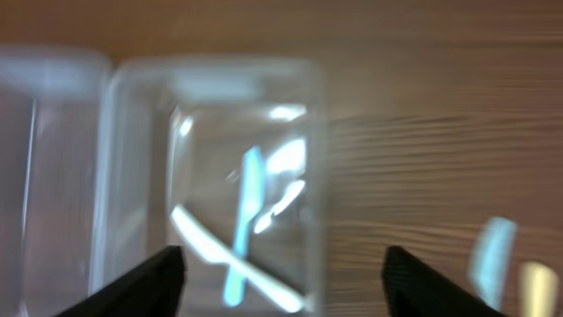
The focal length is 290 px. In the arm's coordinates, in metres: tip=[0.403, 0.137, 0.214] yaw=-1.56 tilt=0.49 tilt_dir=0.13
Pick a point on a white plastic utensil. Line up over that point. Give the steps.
White plastic utensil: at (209, 249)
Going straight down, the gripper lands at: (292, 200)
Offset right in the picture ~ -0.092 m
Offset up in the picture ~ -0.055 m
Picture right, in the arm's axes = (cos(yaw), sin(yaw)) = (cos(-1.56), sin(-1.56)) = (0.011, -1.000)
Picture up, in the arm's axes = (-sin(yaw), cos(yaw)) = (1.000, 0.011)
Move = offset right * picture right + offset up * picture up = -0.092 * (0.011, -1.000) + (-0.055) * (1.000, 0.011) = (-0.056, 0.091) m
Target = tip + move = (0.403, 0.137) + (-0.056, 0.091) = (0.347, 0.228) m
Length of the move = sqrt((-0.056)**2 + 0.091**2) = 0.107 m
Already lined up (within 0.02 m)? 0.107 >= 0.02, so no
